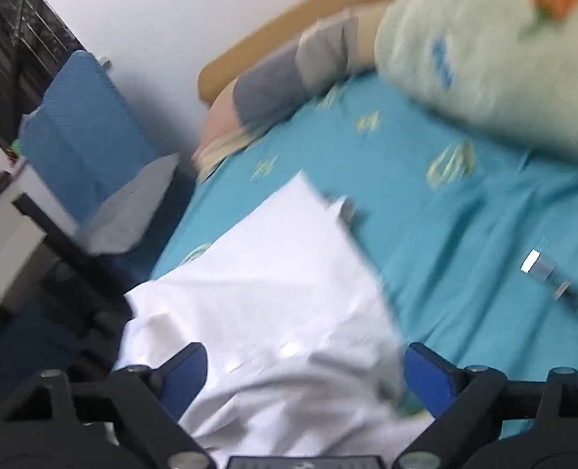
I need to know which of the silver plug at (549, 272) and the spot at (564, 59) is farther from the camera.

the silver plug

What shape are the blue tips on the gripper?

The blue tips look rounded, like ovals.

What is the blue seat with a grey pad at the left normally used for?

It is normally used for sitting on.

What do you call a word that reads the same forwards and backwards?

A word that reads the same both ways is called a palindrome.

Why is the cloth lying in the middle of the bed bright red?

It isn't red; it's white.

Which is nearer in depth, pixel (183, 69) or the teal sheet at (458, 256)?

the teal sheet at (458, 256)

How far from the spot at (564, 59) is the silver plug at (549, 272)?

16.1 centimetres

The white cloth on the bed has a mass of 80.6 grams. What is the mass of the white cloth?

The white cloth has a mass of 80.6 grams.

